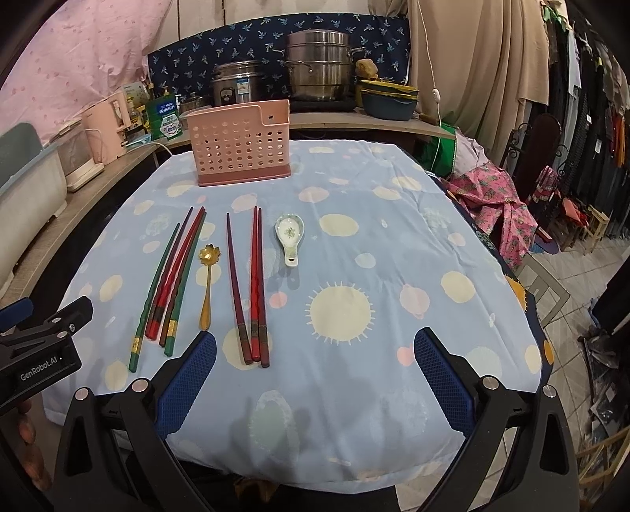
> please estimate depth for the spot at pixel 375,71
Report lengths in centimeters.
Somewhere near 82.1 cm.
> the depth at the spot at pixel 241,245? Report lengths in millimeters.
It's about 302 mm away.
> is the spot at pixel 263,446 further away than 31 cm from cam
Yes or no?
no
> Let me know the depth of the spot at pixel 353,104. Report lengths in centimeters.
Depth: 83.7 cm.
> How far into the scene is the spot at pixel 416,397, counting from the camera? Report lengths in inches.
I'd estimate 6.8 in.
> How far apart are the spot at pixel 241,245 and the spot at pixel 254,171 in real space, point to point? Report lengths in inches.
It comes to 7.7 in.
